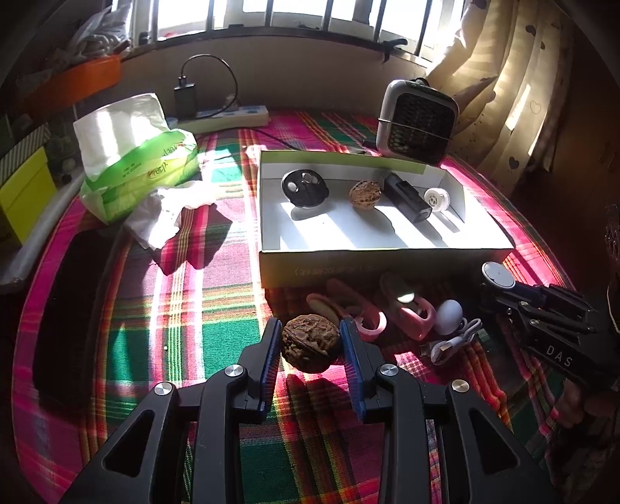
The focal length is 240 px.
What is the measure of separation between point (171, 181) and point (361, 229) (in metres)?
0.200

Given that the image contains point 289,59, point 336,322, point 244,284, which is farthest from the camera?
point 289,59

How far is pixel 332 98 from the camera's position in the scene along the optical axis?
0.504 meters

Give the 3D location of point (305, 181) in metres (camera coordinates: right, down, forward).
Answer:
(-0.004, -0.077, 0.214)

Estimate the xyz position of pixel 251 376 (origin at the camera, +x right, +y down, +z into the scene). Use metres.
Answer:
(-0.020, 0.039, 0.076)

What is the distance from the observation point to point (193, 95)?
30.7 centimetres

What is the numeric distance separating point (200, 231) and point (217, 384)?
149mm

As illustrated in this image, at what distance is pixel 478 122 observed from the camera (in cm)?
54.3

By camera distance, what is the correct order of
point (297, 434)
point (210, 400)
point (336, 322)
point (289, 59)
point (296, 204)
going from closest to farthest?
point (210, 400), point (297, 434), point (336, 322), point (296, 204), point (289, 59)

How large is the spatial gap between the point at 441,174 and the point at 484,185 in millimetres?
203

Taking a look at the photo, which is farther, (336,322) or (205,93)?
(205,93)

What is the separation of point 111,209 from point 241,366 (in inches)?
8.03

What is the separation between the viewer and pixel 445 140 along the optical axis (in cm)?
28.0

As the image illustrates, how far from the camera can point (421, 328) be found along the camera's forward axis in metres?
0.135

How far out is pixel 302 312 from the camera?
152 millimetres

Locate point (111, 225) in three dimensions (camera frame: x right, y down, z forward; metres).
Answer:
(-0.194, -0.037, 0.171)

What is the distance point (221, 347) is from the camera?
0.131 m

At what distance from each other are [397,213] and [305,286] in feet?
0.444

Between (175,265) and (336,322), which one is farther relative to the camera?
(175,265)

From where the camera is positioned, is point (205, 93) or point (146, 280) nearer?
point (146, 280)

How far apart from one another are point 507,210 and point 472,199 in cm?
18.9

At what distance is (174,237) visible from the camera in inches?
7.11

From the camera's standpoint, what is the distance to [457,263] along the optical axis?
0.171m
